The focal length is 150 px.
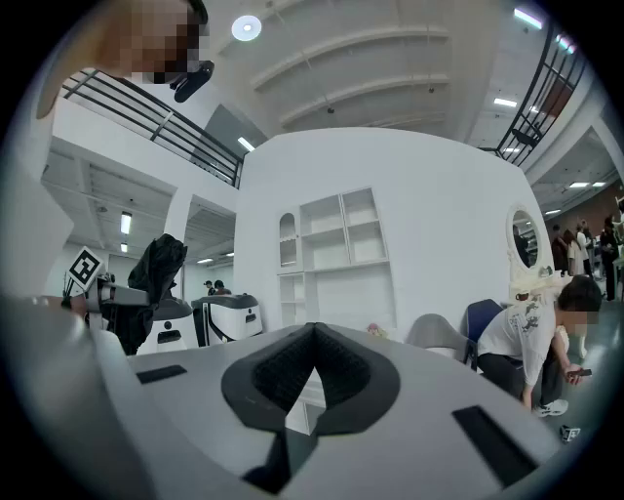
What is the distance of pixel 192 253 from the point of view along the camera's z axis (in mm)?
4475

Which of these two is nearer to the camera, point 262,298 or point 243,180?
point 262,298

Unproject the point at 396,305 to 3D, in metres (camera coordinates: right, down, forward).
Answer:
(0.567, 0.384, 0.914)

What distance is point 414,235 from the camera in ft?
3.765

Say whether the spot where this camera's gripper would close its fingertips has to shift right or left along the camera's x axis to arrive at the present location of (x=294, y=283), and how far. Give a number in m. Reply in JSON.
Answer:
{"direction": "left", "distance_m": 0.207}

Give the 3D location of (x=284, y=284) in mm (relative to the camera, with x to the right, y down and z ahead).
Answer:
(-299, 337, 1392)

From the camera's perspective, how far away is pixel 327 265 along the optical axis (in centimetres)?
142.7

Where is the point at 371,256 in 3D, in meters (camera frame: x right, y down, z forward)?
(0.511, 0.056, 1.267)

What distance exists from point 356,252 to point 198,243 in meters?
4.518

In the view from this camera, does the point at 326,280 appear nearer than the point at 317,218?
Yes

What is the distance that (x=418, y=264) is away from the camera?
3.600 ft

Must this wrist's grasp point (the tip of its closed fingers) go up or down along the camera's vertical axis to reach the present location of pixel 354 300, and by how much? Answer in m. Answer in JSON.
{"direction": "down", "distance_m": 0.399}

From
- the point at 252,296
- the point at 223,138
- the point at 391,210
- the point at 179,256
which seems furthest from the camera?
the point at 223,138

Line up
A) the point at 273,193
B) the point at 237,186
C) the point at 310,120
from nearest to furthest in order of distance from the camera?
the point at 273,193
the point at 237,186
the point at 310,120

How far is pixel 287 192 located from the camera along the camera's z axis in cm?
181.3

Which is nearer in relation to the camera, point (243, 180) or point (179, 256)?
point (179, 256)

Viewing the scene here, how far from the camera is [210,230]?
299.5cm

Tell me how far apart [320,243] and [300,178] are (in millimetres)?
932

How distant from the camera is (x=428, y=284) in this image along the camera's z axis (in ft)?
3.398

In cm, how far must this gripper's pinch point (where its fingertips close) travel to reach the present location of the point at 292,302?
122.7

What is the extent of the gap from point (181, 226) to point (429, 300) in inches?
106.15

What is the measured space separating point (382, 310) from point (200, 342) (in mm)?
1749

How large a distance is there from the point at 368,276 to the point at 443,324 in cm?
74.8

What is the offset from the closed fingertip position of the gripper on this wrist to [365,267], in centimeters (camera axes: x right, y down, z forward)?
(45.9, 10.0, 117.4)

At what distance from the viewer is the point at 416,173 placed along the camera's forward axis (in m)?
1.212

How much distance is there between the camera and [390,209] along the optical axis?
4.172ft

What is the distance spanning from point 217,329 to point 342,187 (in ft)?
6.133
